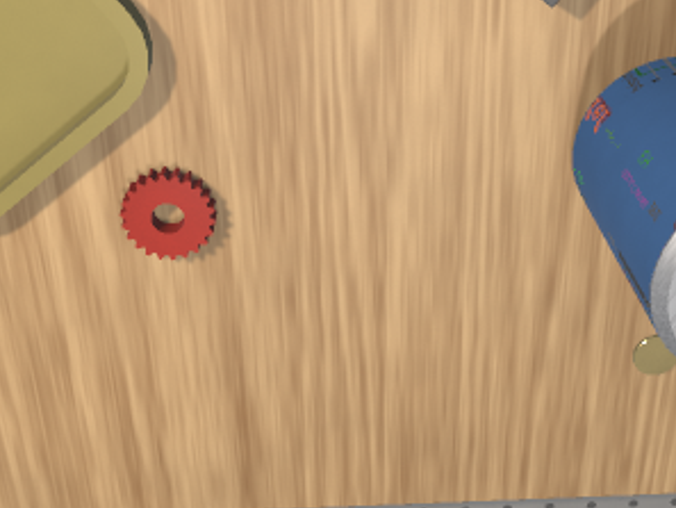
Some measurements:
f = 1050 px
Prompt: From this vantage point, how far off is the coin at (654, 356) (cm)? Tell me briefly.
Response: 46.0cm.

Prompt: please estimate depth for the gear at (174, 194)
Measure in cm. Tell me briefly.
Response: Its depth is about 40.6cm.

Prompt: What's nearer the camera in this picture, the spot at (665, 397) or the spot at (424, 58)? Tell me briefly.
Response: The nearer one is the spot at (424, 58).

